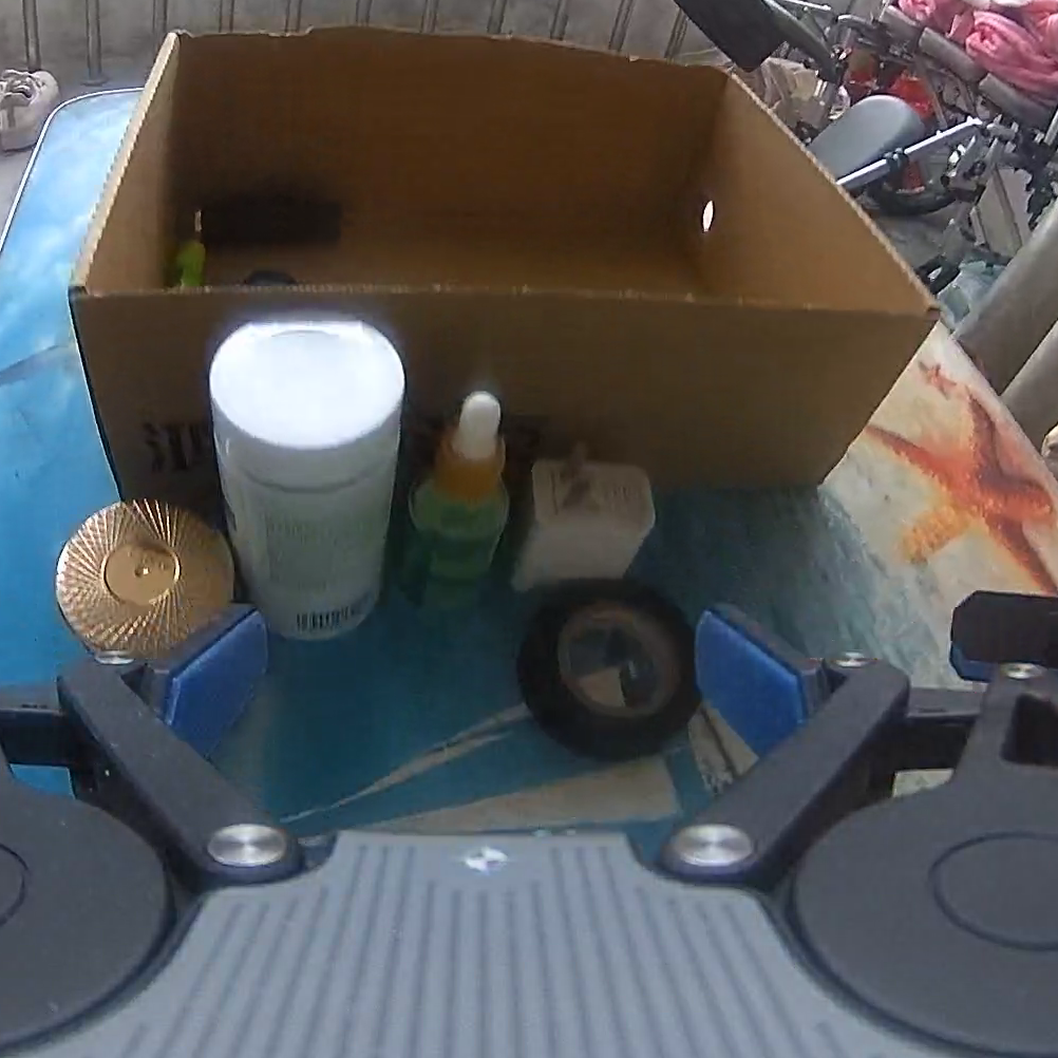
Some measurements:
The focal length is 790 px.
Supposing the image were spun a quarter turn twice, would the tall white canister lie to the right or left of the white plug adapter?
=> Right
Explaining to a person looking back at the camera: is the white plug adapter on their right or left relative to the gold ribbed lid?
=> Left
Sweeping your gaze from the left side of the picture, which of the tall white canister or the gold ribbed lid would you notice earlier?
=> The gold ribbed lid
